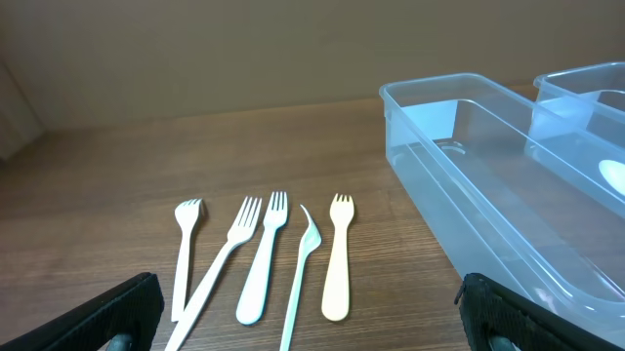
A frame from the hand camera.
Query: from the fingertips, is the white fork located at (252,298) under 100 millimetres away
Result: No
